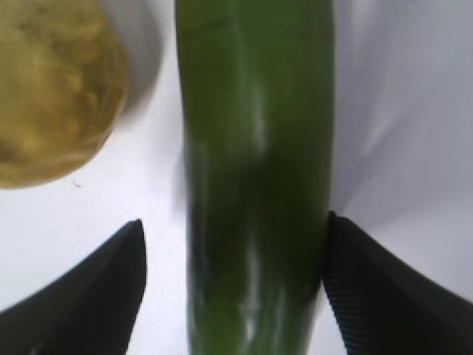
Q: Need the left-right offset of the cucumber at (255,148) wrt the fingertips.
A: 0.2 inches to the right, approximately.
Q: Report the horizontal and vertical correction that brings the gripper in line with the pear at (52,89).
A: Jog 1.8 inches to the left and 2.1 inches up.
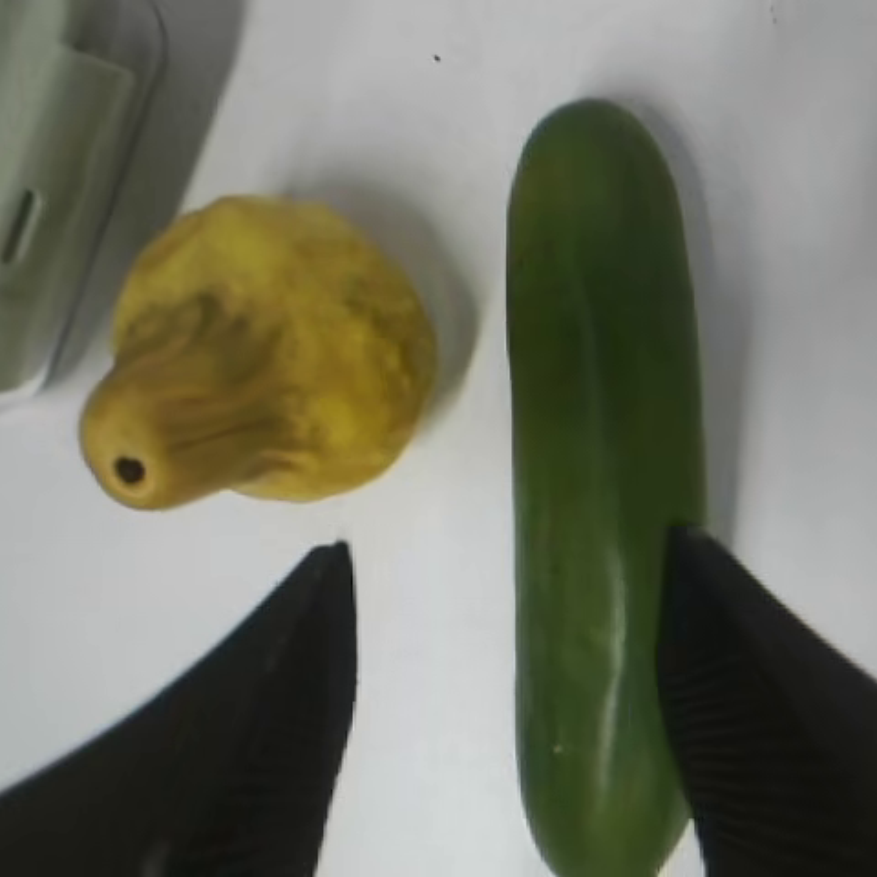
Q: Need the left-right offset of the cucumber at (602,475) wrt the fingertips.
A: 0.8 inches to the right, approximately.
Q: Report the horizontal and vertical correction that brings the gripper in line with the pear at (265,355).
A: Jog 1.8 inches to the left and 0.4 inches up.
